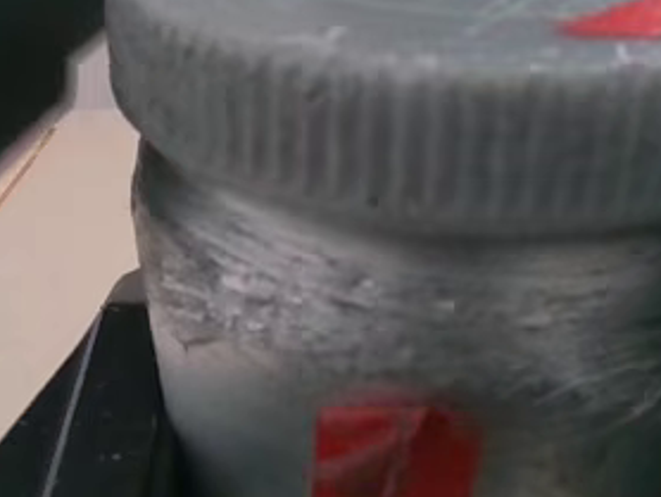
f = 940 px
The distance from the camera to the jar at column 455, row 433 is 5.7 cm.
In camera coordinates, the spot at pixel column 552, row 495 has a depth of 6.0 cm.
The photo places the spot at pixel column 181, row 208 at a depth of 5.8 cm.
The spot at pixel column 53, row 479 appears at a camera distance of 6.2 cm.
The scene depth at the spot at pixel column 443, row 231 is 5.1 cm.
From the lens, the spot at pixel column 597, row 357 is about 5.7 cm away.
